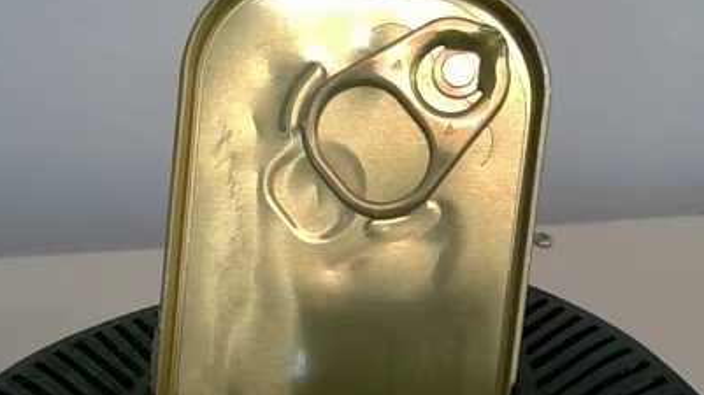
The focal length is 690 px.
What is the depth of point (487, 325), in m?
0.097
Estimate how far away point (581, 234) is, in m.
0.446
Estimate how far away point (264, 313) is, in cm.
9.7
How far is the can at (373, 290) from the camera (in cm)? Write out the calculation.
Physical size ~ 5.1 cm
Edges: (166, 268), (522, 307)
Size in the image = sqrt((522 - 166)**2 + (307 - 268)**2) = 358 px
Depth = focal length * physical size / size in the image = 690 * 5.1 / 358 = 9.8 cm
